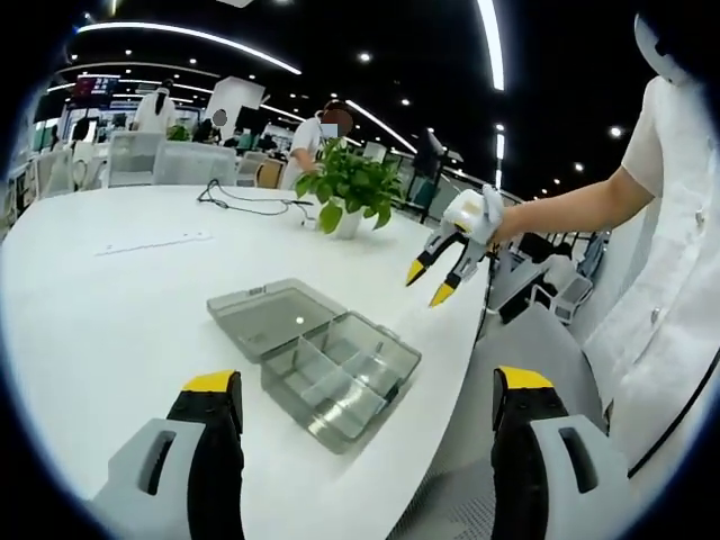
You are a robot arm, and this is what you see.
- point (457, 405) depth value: 28 centimeters
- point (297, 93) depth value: 435 centimeters
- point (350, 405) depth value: 22 centimeters
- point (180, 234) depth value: 41 centimeters
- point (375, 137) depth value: 535 centimeters
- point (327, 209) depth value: 68 centimeters
